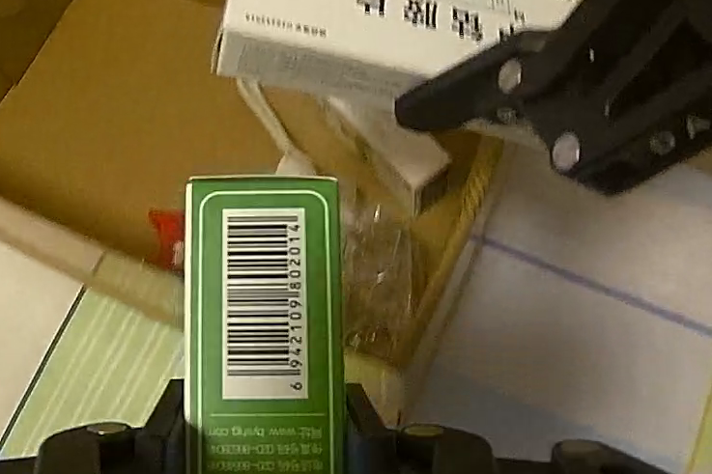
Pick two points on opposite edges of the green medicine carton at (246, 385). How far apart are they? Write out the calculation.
Real size ~ 2.9 cm
Edges: (185, 385), (343, 385)
Size in the image = 343 - 185 = 158 px
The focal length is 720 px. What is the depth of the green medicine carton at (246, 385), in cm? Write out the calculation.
Distance = focal length * real size / size in the image = 720 * 2.9 / 158 = 13.2 cm
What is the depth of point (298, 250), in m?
0.138
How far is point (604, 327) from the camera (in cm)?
35.2
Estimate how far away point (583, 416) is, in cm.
33.5
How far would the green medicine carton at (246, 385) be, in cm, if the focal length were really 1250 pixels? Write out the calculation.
Distance = focal length * real size / size in the image = 1250 * 2.9 / 158 = 22.9 cm
